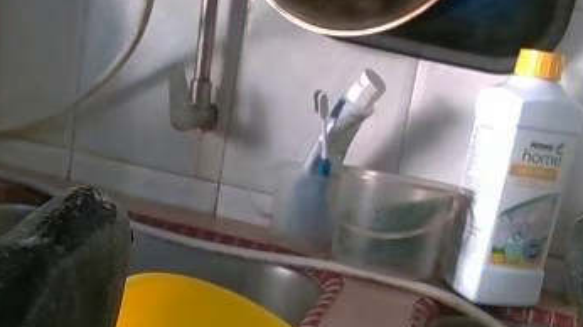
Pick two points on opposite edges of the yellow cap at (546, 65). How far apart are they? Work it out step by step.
Actual size: about 3.7 cm
Edges: (518, 60), (562, 68)
Apparent size = sqrt((562 - 518)^2 + (68 - 60)^2) = 45 px
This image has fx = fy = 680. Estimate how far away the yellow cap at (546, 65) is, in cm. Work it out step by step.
Distance from the camera = focal length * actual size / apparent size = 680 * 3.7 / 45 = 55.9 cm
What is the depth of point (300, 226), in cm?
66.1
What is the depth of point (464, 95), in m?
0.67
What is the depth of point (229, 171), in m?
0.74
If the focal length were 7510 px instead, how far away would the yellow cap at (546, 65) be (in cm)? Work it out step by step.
Distance from the camera = focal length * actual size / apparent size = 7510 * 3.7 / 45 = 617.5 cm
